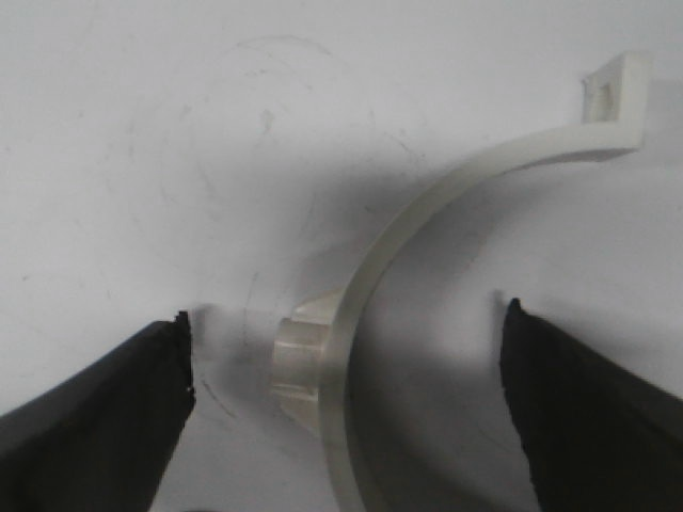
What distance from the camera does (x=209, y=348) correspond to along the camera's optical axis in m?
0.14

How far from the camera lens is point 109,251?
0.14 metres

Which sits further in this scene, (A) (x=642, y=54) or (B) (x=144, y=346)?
(A) (x=642, y=54)

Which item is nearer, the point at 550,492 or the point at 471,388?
the point at 550,492

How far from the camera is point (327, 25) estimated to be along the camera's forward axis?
0.454 feet

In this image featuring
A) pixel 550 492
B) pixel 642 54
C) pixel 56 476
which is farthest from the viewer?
pixel 642 54

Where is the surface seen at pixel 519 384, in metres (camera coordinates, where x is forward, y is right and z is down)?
(0.109, 0.037, 0.032)

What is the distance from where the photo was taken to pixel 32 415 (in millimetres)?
73

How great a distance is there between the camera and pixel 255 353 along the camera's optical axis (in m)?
0.14

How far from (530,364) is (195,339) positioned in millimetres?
83

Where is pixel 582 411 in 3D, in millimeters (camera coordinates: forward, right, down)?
(86, 39, 29)

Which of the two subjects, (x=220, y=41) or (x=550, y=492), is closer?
(x=550, y=492)

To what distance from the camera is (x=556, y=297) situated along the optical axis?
5.20 inches

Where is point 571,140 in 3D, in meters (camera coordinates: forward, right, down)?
(0.127, 0.055, -0.022)

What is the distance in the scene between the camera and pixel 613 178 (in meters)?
0.13

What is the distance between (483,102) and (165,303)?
0.322 ft

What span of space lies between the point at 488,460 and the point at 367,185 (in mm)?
76

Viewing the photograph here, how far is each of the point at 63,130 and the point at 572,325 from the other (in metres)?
0.14

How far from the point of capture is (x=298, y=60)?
0.454 feet

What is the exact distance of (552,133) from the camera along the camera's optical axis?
0.421 ft

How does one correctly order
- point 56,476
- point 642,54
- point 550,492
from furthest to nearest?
point 642,54
point 550,492
point 56,476

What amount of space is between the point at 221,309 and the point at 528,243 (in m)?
0.08
